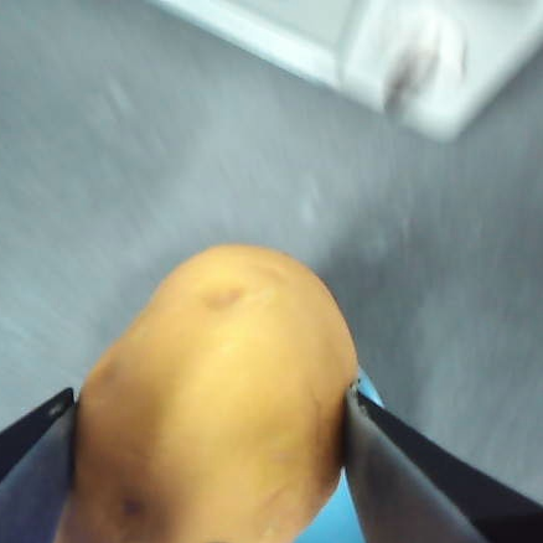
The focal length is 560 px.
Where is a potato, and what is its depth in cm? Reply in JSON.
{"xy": [208, 422], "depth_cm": 10.4}
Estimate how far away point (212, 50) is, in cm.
32.0
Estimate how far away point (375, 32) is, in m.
0.237
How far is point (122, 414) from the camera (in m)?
0.108
